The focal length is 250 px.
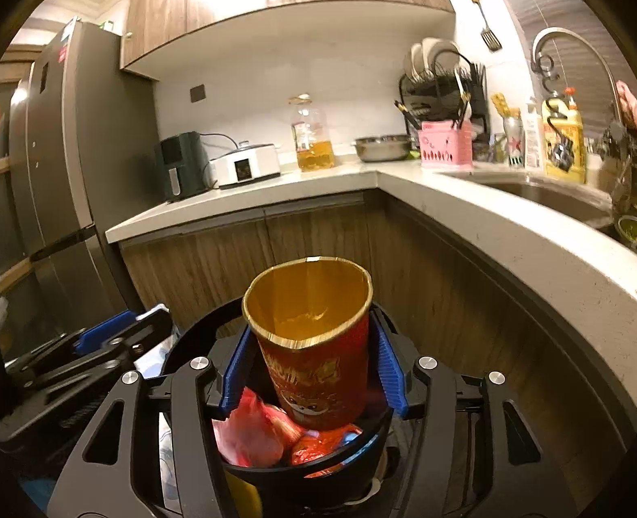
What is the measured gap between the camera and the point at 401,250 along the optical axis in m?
0.627

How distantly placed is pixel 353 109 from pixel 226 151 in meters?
0.675

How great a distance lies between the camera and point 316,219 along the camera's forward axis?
0.716m

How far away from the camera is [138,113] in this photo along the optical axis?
0.823 metres

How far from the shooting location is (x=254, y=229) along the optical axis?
2.366 feet

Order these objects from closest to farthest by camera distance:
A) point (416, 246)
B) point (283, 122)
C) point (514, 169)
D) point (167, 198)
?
1. point (416, 246)
2. point (514, 169)
3. point (167, 198)
4. point (283, 122)

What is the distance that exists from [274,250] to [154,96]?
1195mm

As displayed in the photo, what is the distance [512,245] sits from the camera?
171 mm

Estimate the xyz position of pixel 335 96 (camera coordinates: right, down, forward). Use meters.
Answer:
(0.090, -0.800, 1.030)

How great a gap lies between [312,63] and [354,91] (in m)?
0.260

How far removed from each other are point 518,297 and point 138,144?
1.400 m

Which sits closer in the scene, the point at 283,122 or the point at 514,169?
the point at 514,169

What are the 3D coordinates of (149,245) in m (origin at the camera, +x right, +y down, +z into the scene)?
(-0.598, -0.044, 0.727)

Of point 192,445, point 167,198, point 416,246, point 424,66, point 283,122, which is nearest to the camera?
point 192,445

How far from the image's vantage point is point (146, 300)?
0.817 m

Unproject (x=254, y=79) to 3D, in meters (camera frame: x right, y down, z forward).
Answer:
(-0.316, -0.902, 0.974)

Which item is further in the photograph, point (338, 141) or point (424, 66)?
point (338, 141)

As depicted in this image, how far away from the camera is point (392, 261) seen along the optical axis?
2.372 feet

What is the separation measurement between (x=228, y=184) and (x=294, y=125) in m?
0.360

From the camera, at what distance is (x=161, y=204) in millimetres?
996

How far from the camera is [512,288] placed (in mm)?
208

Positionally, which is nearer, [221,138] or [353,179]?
[353,179]

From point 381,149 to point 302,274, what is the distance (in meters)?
0.947
